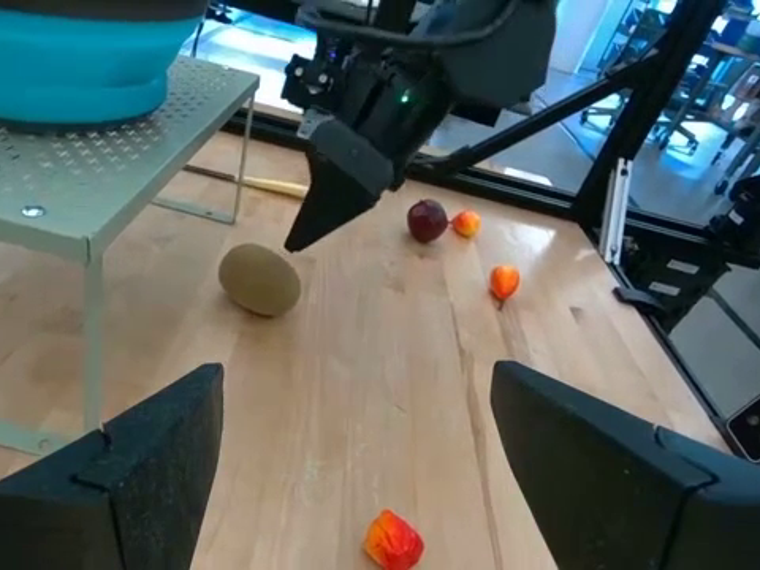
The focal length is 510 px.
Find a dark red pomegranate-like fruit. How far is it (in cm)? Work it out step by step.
Position in the image: (425, 219)
Opposite edges: (408, 229), (444, 212)
Apparent span = sqrt((444 - 408)^2 + (229 - 212)^2) = 40 px
Actual span: about 4.6 cm
Distance from the camera = focal length * actual span / apparent span = 510 * 4.6 / 40 = 58.6 cm
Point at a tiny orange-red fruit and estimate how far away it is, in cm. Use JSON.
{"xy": [467, 219], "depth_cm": 63.9}
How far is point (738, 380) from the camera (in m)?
2.078
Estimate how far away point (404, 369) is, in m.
0.419
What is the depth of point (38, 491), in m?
0.057
